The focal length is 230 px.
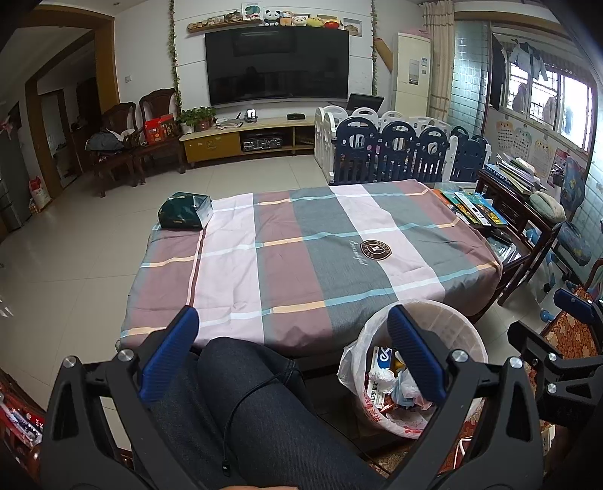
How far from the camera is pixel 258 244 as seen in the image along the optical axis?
58.4 cm

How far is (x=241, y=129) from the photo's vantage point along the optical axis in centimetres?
216.1

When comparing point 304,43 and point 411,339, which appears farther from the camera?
point 304,43

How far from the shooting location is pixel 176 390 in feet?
0.77

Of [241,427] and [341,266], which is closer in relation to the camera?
[241,427]

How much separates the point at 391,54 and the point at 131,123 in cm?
343.1

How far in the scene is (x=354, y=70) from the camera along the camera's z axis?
87.84 inches

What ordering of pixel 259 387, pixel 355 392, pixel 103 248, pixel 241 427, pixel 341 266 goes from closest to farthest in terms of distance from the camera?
pixel 241 427 < pixel 259 387 < pixel 355 392 < pixel 341 266 < pixel 103 248

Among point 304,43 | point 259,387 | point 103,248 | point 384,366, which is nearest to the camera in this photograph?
point 259,387

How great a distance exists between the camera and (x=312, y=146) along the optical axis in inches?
96.88

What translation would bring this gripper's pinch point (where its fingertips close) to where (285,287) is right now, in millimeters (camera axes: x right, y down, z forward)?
(-13, 59, 345)

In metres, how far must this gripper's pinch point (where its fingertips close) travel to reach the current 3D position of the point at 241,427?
0.21

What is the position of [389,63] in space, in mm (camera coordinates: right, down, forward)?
(1282, -2336, 2161)

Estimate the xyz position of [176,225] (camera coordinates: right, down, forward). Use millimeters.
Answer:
(-347, -50, 638)

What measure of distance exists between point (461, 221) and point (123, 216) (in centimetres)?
239.6

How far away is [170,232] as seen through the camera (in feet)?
2.09

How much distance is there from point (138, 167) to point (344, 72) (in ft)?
8.86

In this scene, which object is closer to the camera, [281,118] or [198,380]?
[198,380]

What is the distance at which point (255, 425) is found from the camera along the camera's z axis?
208 mm

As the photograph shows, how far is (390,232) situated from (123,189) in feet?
9.21

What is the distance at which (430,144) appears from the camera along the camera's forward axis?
164.0cm

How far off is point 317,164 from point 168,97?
200.3 cm

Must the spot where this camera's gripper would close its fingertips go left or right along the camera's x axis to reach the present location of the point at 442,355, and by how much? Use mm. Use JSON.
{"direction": "right", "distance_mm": 59}

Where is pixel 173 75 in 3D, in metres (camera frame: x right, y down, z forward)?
(-1.422, -1.992, 1.960)

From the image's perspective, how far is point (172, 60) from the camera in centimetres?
183.2

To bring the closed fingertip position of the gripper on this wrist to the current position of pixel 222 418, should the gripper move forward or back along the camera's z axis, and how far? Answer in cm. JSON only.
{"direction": "forward", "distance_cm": 9.1}

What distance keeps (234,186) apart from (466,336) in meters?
1.95
